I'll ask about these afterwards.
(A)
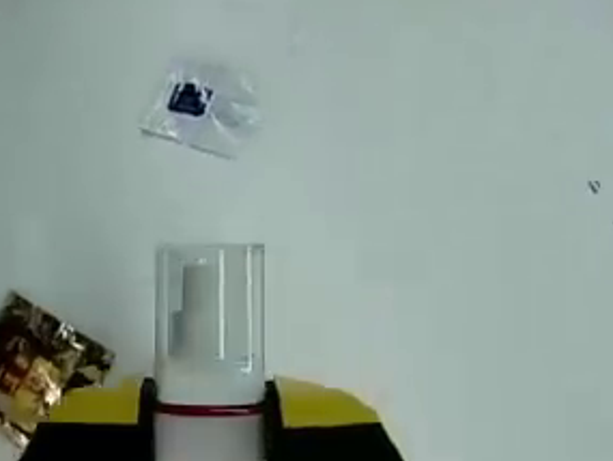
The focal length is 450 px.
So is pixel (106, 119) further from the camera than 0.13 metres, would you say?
yes
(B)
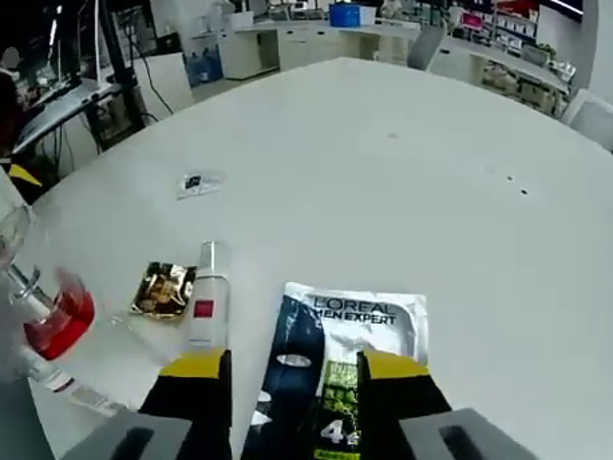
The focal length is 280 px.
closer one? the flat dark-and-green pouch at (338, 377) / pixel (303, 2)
flat dark-and-green pouch at (338, 377)
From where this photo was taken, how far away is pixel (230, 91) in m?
0.653
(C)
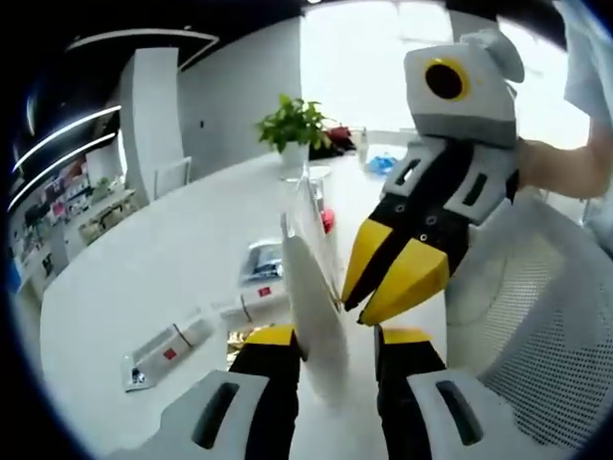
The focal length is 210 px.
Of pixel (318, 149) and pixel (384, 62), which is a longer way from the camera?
pixel (384, 62)
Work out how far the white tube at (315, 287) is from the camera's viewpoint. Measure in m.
0.085
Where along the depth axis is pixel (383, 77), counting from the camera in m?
1.650
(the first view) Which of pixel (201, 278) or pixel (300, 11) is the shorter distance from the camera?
pixel (201, 278)
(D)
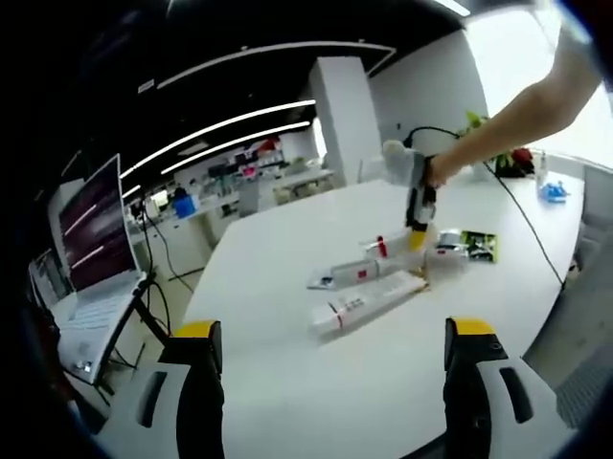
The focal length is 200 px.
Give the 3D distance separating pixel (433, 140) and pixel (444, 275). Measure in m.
2.702
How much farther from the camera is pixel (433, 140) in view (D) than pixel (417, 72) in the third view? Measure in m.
2.185
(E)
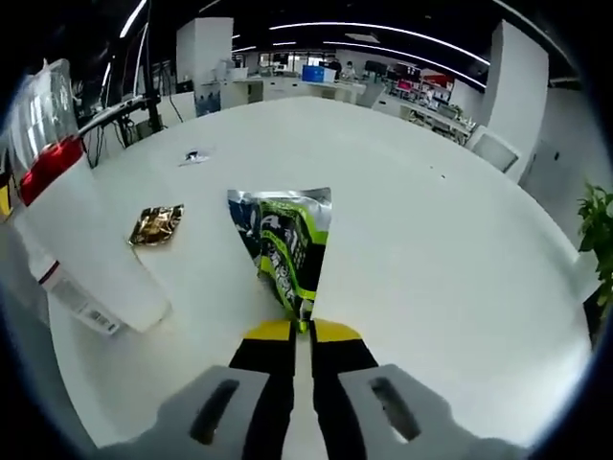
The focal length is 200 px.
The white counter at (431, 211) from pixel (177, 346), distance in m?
0.299
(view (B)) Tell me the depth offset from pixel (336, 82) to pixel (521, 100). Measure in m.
1.880
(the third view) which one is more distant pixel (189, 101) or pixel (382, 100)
pixel (189, 101)
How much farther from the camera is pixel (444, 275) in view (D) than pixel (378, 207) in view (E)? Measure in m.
0.087
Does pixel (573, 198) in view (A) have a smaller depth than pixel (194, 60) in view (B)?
yes
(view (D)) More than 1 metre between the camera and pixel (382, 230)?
no
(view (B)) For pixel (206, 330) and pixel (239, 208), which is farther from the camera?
pixel (239, 208)
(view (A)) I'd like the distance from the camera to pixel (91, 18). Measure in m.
0.263
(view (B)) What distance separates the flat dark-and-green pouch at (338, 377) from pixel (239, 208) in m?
0.212
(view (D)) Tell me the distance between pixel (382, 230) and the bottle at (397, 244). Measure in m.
0.163
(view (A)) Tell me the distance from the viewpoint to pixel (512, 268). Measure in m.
0.255
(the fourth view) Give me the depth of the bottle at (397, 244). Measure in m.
0.371
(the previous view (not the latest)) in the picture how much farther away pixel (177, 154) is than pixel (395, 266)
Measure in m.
3.774
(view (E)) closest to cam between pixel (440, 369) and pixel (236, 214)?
pixel (440, 369)
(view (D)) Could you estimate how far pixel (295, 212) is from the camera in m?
0.898
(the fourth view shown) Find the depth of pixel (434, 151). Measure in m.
2.345
